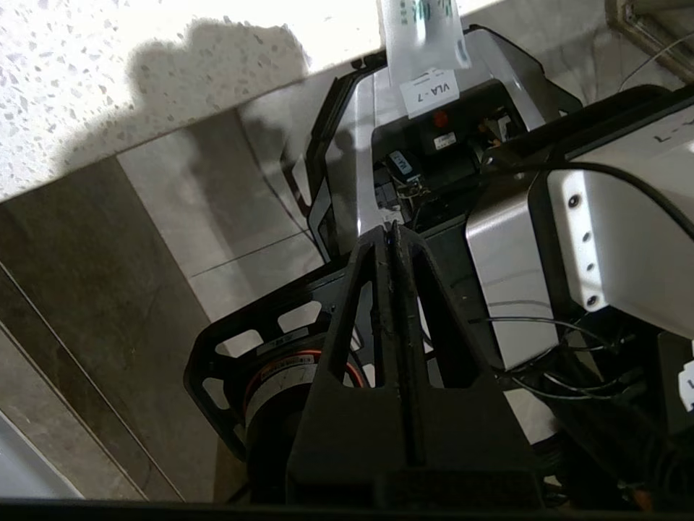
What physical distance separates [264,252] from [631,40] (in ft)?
3.532

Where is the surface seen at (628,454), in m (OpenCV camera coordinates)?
(0.611, 0.420, 1.007)

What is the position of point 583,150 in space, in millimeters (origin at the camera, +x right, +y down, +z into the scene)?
(180, -84, 359)

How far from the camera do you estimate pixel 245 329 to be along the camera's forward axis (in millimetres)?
339

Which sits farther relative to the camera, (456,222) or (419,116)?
(419,116)

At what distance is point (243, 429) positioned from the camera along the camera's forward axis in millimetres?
364

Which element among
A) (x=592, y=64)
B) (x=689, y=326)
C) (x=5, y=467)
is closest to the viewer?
(x=689, y=326)

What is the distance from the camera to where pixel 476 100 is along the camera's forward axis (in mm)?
890

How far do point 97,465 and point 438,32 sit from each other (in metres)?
0.638

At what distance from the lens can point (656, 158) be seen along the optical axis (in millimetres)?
309

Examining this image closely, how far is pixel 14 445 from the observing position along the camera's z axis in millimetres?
545

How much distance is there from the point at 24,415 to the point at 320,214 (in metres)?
0.588

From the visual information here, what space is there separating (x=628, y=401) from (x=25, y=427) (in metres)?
0.660

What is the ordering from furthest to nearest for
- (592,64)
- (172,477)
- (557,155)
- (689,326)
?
(592,64)
(172,477)
(557,155)
(689,326)

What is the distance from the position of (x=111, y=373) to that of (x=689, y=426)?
70.2 cm

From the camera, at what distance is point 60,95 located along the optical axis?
20.1 cm

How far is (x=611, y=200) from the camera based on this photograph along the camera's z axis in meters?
0.332

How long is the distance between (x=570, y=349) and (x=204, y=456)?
0.697m

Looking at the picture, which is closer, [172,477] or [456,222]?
[456,222]

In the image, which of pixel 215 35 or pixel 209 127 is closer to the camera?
pixel 215 35

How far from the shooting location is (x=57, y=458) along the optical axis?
0.577m

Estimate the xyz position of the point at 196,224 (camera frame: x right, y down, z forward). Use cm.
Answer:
(-36.5, -8.7, 114.3)

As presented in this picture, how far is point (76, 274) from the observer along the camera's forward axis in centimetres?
69.4
